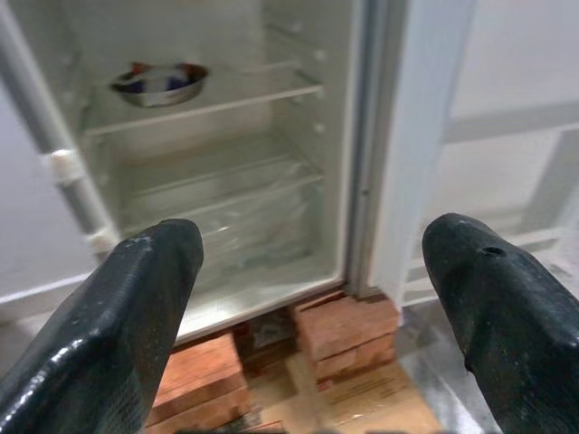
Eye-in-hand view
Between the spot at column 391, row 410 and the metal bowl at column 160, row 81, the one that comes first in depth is the metal bowl at column 160, row 81.
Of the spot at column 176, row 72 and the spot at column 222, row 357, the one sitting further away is the spot at column 222, row 357.
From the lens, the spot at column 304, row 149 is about 31.0 in away.
